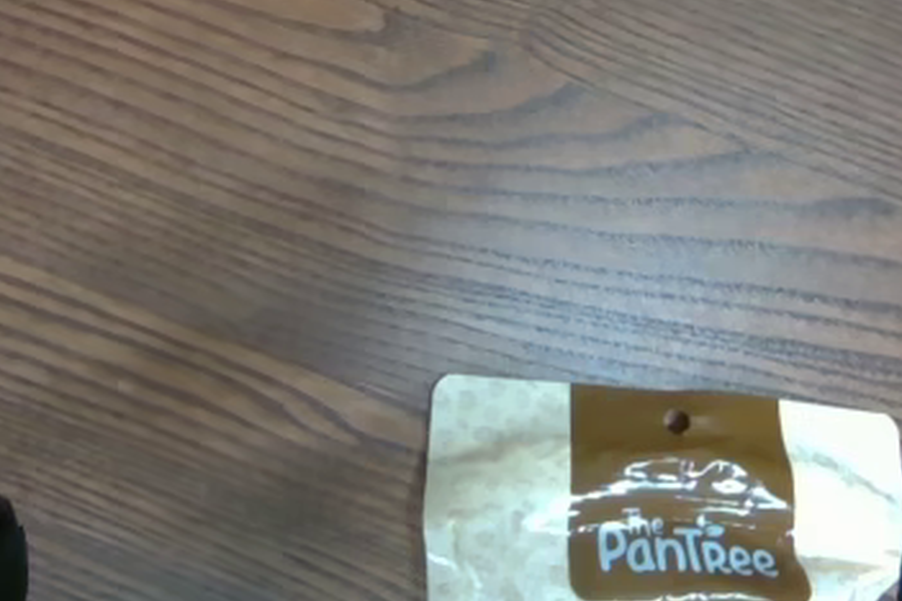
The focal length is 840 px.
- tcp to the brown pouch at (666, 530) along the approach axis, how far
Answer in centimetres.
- 11.4 cm
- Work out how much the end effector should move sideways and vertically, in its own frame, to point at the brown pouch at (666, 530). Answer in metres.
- 0.065 m right, 0.111 m down
